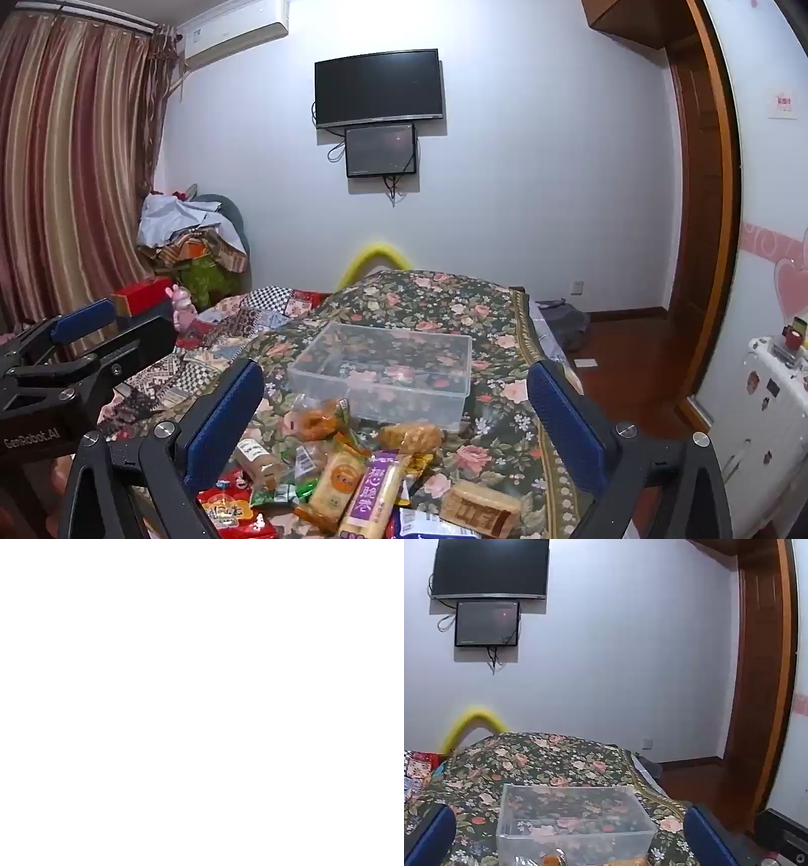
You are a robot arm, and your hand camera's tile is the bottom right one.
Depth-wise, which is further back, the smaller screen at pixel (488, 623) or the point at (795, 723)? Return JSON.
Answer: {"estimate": "smaller screen at pixel (488, 623)"}
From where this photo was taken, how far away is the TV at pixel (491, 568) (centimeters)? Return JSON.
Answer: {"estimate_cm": 145.0}
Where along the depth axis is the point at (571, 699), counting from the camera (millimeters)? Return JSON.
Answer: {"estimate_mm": 1881}
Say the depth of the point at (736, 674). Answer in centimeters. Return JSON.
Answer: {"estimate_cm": 230.4}
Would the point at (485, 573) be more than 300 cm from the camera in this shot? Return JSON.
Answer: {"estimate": false}
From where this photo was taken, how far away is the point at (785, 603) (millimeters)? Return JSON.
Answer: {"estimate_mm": 1156}
